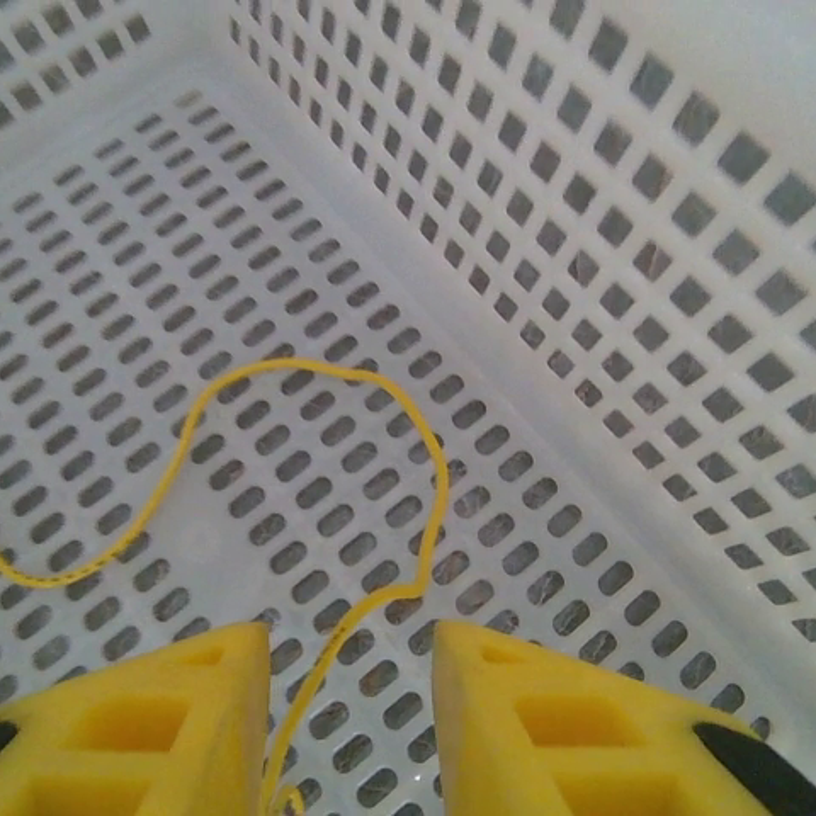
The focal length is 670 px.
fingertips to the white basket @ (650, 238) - 9.9 cm
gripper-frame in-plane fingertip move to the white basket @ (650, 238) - 6.0 cm right; 4.4 cm up
